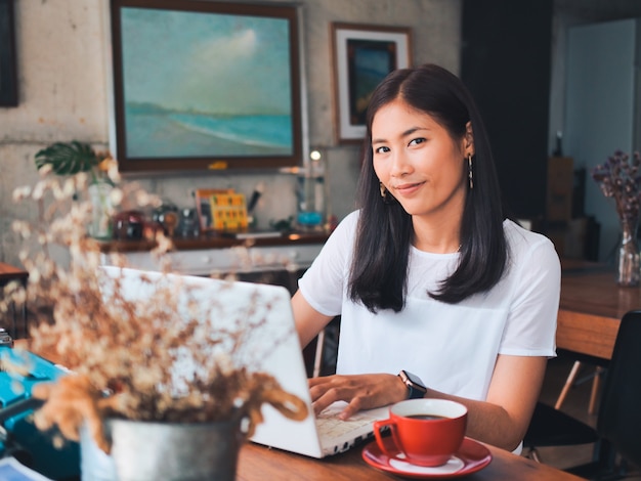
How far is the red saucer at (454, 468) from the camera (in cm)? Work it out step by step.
Edges: (361, 456), (492, 458)
Real size ≈ 18.3 cm
Size in the image = √((492 − 361)² + (458 − 456)²) = 131 px
Focal length ≈ 810 px
Depth = focal length × real size / size in the image = 810 × 18.3 / 131 = 113.2 cm
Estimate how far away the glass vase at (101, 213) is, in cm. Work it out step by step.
Edges: (100, 182), (100, 239)
Real size ≈ 31.5 cm
Size in the image = 239 − 182 = 57 px
Depth = focal length × real size / size in the image = 810 × 31.5 / 57 = 447.6 cm
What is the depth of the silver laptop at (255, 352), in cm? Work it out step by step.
Edges: (138, 269), (318, 458)
Real size ≈ 34.4 cm
Size in the image = √((318 − 138)² + (458 − 269)²) = 261 px
Depth = focal length × real size / size in the image = 810 × 34.4 / 261 = 106.8 cm
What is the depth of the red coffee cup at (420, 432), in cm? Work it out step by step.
Edges: (373, 432), (465, 432)
Real size ≈ 12.6 cm
Size in the image = 465 − 373 = 92 px
Depth = focal length × real size / size in the image = 810 × 12.6 / 92 = 110.9 cm
